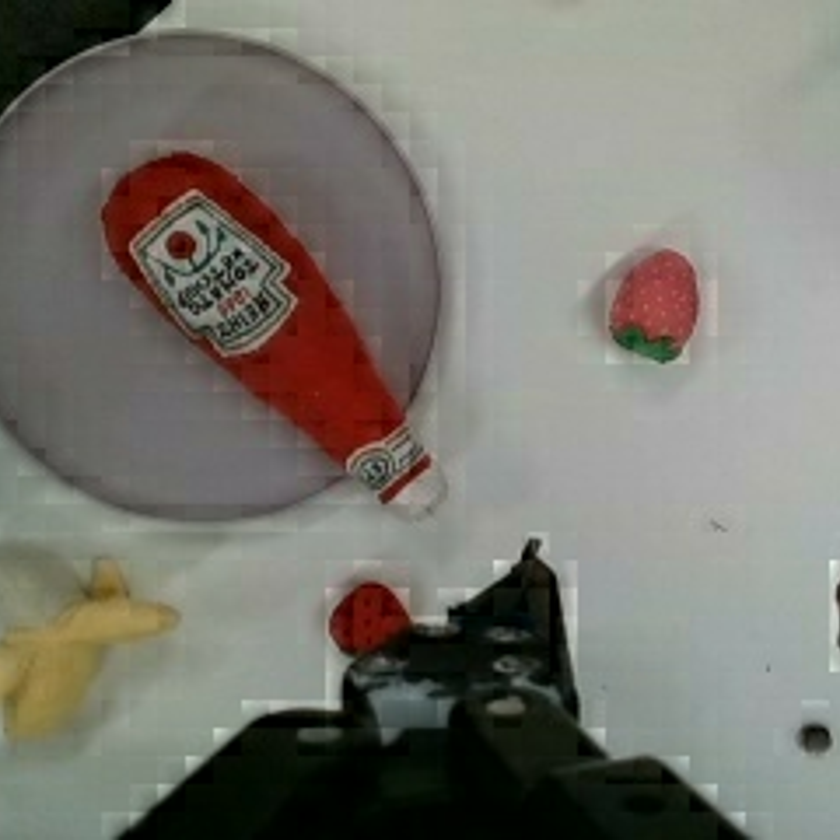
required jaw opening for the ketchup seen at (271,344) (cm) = 6
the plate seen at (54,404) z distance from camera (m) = 0.53
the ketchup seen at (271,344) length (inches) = 8
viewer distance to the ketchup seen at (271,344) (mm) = 490
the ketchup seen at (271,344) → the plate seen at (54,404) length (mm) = 126
